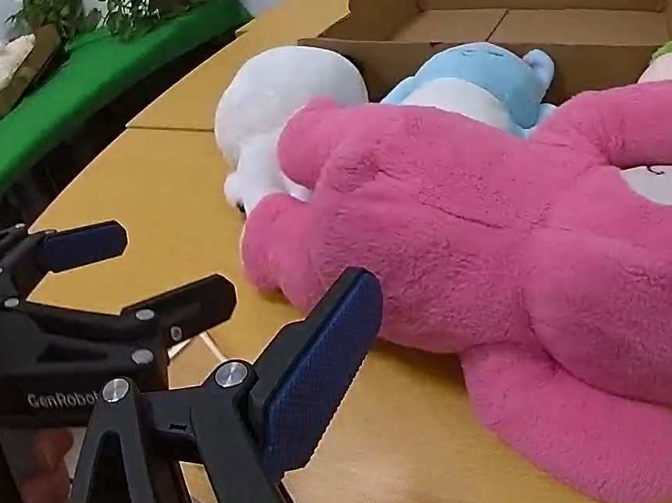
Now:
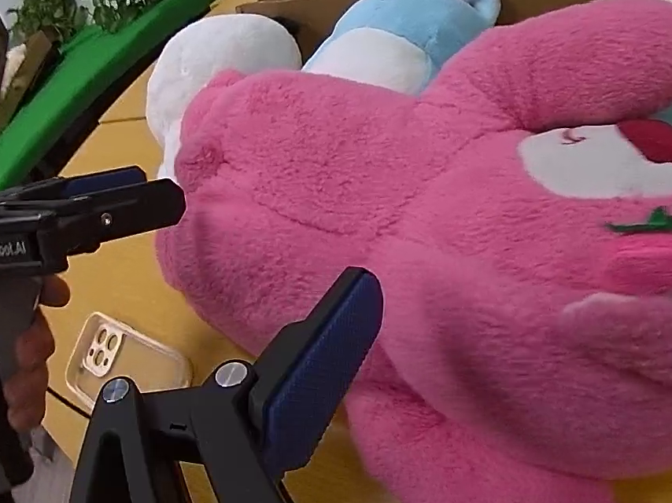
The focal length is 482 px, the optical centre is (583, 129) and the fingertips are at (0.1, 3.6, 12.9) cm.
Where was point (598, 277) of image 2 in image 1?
out of view
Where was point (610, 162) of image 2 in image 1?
out of view
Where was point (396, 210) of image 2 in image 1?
[542, 212]
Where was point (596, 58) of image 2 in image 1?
[668, 120]
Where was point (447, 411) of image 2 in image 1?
[568, 359]
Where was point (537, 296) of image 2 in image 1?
[664, 260]
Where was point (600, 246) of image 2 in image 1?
out of view
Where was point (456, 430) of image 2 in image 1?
[568, 376]
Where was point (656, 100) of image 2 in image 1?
out of view
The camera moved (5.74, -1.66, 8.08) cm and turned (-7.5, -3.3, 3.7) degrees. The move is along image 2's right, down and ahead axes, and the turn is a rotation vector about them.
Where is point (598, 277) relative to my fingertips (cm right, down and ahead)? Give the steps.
In image 1: out of view, so can't triangulate
Estimated depth ≈ 11.6 cm
Right of the camera = (x − centre x) × depth / focal length = (598 − 583) × 11.6 / 482 = 0.4 cm
Down from the camera = (y − centre y) × depth / focal length = (277 − 129) × 11.6 / 482 = 3.6 cm
From the fingertips = (right, down, depth) − fingertips = (0.4, 3.6, 11.6) − (0.1, 3.6, 12.9) = (0.3, 0.0, -1.3) cm
Is that point where the fingertips would close? yes
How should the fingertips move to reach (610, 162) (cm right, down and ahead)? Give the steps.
In image 1: out of view, so can't triangulate
Estimated depth ≈ 15.5 cm
Right of the camera = (x − centre x) × depth / focal length = (610 − 583) × 15.5 / 482 = 0.9 cm
Down from the camera = (y − centre y) × depth / focal length = (162 − 129) × 15.5 / 482 = 1.1 cm
From the fingertips = (right, down, depth) − fingertips = (0.9, 1.1, 15.5) − (0.1, 3.6, 12.9) = (0.8, -2.5, 2.6) cm
Is that point where the fingertips would close? no
